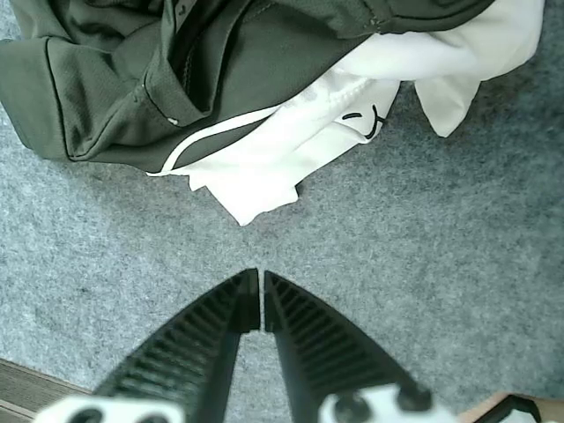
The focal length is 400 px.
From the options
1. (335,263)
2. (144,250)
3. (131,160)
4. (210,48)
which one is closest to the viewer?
(210,48)

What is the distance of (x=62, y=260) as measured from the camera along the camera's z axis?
0.919 ft

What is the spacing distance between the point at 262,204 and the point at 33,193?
16.9 cm

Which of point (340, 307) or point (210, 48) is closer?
point (210, 48)

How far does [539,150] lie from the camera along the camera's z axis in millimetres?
202

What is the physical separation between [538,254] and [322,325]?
6.38 inches

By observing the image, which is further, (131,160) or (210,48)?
(131,160)

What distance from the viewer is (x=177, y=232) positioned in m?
0.257

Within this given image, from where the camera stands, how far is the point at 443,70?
17.1cm

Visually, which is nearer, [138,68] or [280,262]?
[138,68]

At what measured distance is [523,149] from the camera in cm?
20.4

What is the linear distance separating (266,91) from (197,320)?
0.114 m

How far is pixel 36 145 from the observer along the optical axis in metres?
0.213

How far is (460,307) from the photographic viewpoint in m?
0.224

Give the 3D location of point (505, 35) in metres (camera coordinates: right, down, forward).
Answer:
(0.096, -0.075, 0.170)

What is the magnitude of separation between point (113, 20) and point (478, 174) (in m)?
0.206

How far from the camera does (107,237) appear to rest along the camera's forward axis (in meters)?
0.269

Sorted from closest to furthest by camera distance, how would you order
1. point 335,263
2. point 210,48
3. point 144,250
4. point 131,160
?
point 210,48, point 131,160, point 335,263, point 144,250

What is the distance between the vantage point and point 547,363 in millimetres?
218

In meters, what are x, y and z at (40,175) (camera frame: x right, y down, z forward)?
(-0.164, -0.025, 0.272)

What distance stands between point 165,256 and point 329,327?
0.179 m

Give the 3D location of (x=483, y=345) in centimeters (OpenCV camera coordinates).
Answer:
(11.4, 7.4, 22.4)

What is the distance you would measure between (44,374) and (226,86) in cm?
26.2
